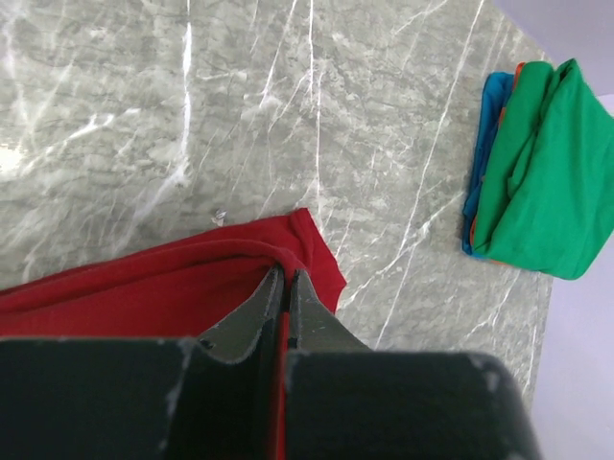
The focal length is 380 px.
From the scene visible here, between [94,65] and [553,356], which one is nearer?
[94,65]

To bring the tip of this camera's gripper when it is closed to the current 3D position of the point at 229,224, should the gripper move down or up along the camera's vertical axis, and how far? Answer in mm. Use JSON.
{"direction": "up", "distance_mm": 23}

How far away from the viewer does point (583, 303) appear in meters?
0.604

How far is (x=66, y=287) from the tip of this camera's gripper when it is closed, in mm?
137

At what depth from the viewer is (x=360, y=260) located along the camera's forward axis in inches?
13.78

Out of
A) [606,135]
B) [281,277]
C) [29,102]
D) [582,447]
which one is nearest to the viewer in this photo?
[281,277]

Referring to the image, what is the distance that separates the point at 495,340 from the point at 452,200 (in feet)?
0.775

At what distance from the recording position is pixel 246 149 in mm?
271

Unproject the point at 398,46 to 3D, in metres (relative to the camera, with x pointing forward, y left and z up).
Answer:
(0.349, -0.087, 0.174)

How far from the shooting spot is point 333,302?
1.069 feet

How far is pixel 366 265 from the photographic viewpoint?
35.6cm

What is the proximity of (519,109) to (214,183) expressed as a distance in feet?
1.077

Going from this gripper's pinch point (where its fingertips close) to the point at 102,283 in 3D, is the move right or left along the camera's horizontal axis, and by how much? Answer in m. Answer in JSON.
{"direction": "left", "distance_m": 0.109}

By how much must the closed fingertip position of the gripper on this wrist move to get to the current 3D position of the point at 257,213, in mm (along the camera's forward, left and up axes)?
(133, 30, 32)

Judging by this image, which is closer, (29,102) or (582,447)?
(29,102)

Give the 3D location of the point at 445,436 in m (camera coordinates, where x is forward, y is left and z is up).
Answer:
(0.028, -0.011, -0.016)

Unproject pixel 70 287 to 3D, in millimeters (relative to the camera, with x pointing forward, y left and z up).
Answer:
(204, 129, -31)

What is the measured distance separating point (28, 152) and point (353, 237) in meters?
0.244

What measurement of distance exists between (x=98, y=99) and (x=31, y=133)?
0.130ft

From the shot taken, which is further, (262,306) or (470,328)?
(470,328)

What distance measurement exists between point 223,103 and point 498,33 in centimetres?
37.3

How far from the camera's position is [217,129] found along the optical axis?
0.843ft

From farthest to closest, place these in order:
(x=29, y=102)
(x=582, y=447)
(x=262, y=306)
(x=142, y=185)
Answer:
(x=582, y=447) → (x=142, y=185) → (x=29, y=102) → (x=262, y=306)

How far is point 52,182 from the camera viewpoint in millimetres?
205

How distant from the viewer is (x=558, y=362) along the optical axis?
2.035 feet

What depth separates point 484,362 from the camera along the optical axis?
1.29 inches

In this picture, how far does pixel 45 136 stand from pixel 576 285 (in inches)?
28.89
